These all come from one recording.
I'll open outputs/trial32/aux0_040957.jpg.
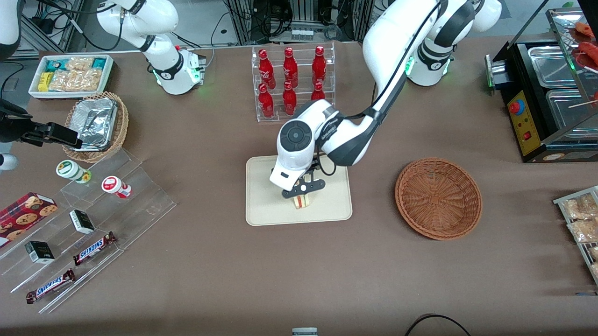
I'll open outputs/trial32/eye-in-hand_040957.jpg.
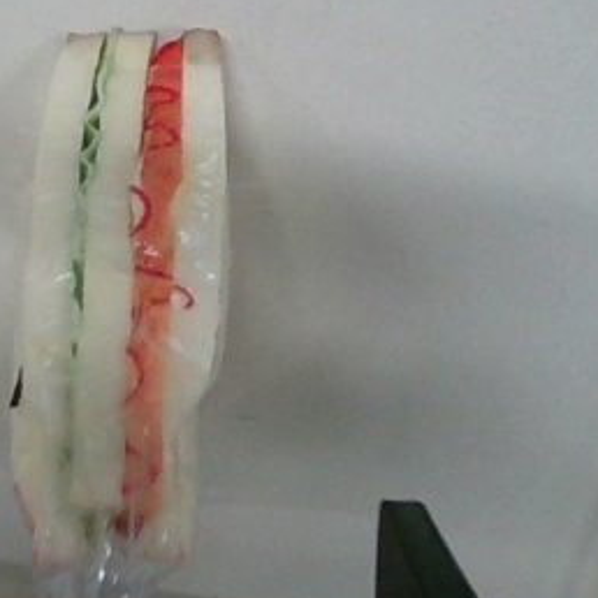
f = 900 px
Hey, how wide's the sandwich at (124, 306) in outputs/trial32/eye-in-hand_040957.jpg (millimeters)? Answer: 49
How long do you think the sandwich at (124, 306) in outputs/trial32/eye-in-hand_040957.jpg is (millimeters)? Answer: 147
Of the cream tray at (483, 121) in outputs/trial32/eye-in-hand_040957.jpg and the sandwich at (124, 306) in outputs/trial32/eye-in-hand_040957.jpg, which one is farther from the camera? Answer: cream tray
